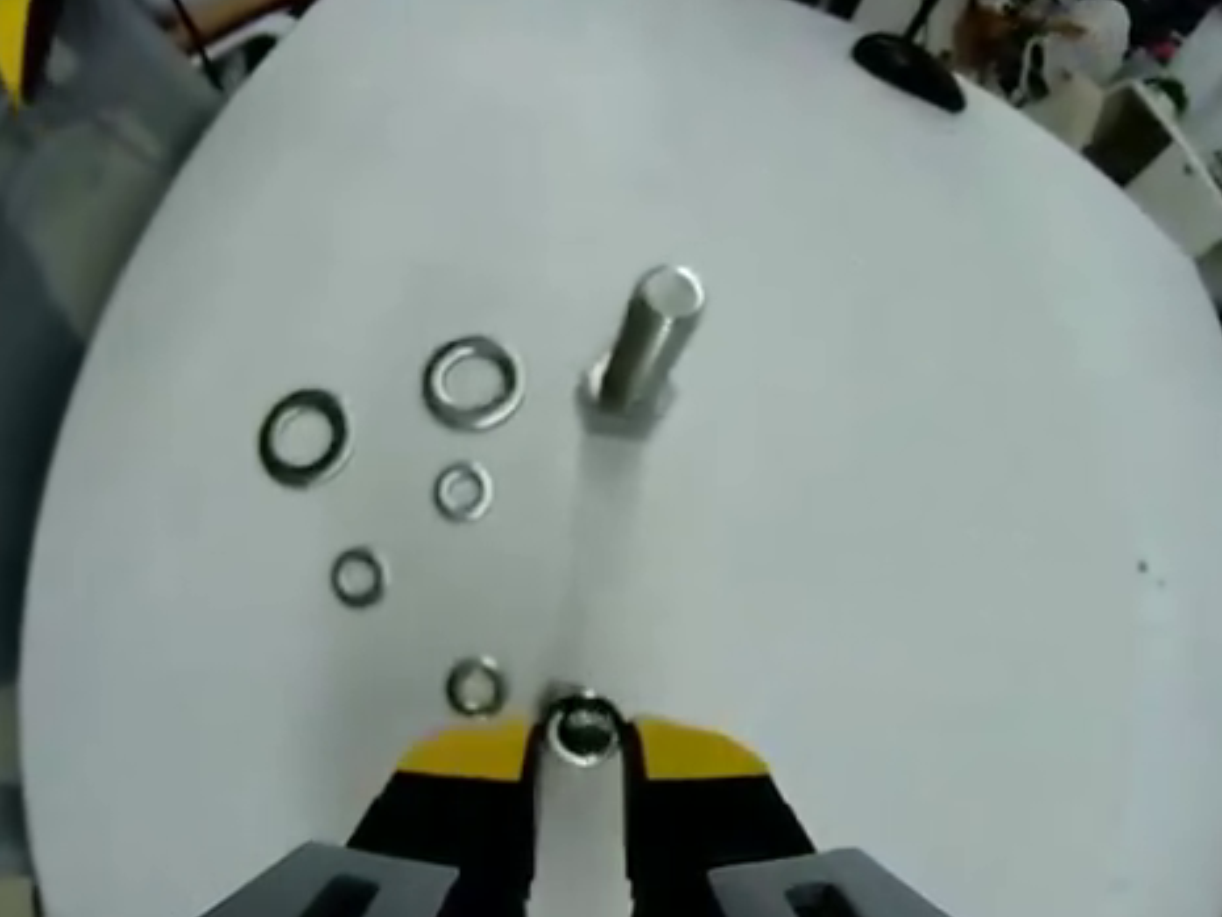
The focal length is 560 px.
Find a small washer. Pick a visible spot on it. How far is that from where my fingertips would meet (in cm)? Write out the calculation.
Where the fingertips would meet: at (581, 731), depth: about 12.5 cm
Small washer: at (476, 416), depth: about 18.4 cm
Forward = object depth - fingertip depth = 18.4 - 12.5 = 5.9 cm
Right of the fingertips: about -3.3 cm
Down from the fingertips: about -8.2 cm
Straight-line distance = sqrt(forward^2 + right^2 + down^2) = sqrt(5.9^2 + (-3.3)^2 + (-8.2)^2) = 10.6 cm
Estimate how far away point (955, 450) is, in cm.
19.9
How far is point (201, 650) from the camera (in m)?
0.154
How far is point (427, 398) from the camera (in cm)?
18.5
